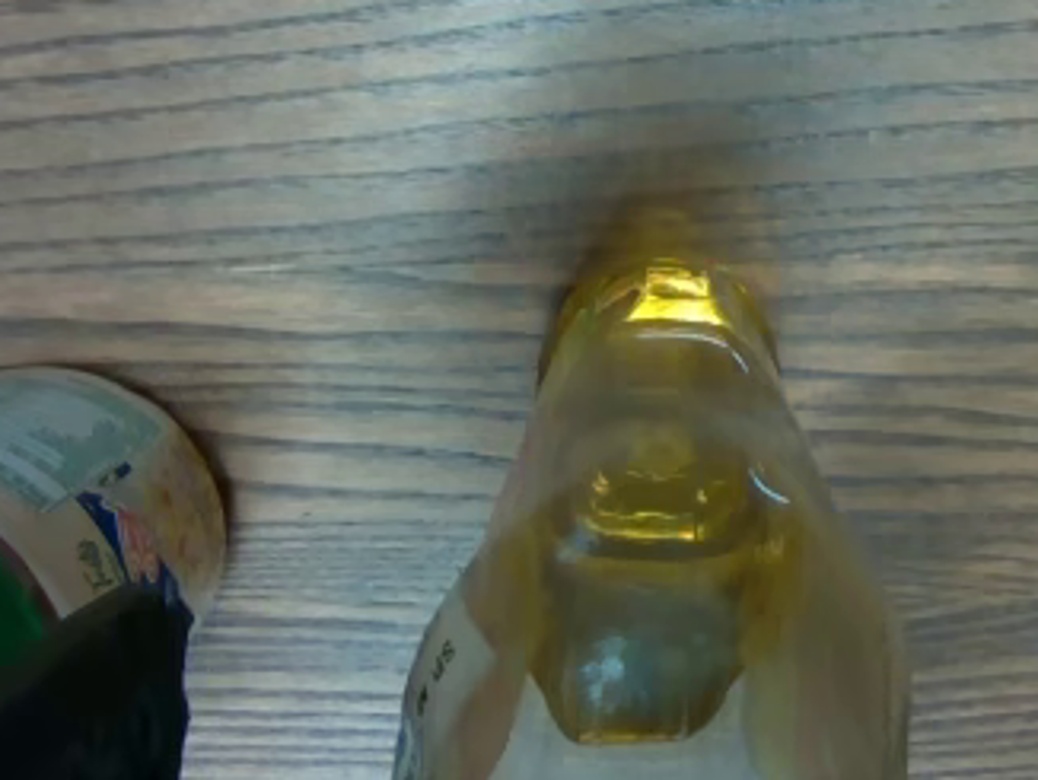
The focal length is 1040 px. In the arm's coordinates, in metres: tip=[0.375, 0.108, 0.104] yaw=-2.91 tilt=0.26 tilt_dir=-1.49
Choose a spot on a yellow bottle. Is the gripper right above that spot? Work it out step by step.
Yellow bottle: at (663, 558)
Spot straight below the gripper: (648, 348)
Offset right in the image ≈ -0.001 m
Offset up in the image ≈ 0.013 m (measured in the arm's xy plane; from this camera angle, the point appears below the landing spot)
Image right, in the arm's axes = (cos(yaw), sin(yaw)) = (cos(-2.91), sin(-2.91)) = (-0.973, -0.230)
Image up, in the arm's axes = (-sin(yaw), cos(yaw)) = (0.230, -0.973)
Move = offset right × image right + offset up × image up = -0.001 × (-0.973, -0.230) + 0.013 × (0.230, -0.973) = (0.004, -0.012) m
Target = tip + move = (0.375, 0.108) + (0.004, -0.012) = (0.379, 0.096) m
Length of the move = √(0.004² + (-0.012)²) = 0.013 m
Lined up (within 0.02 m)? 0.013 < 0.02, so yes
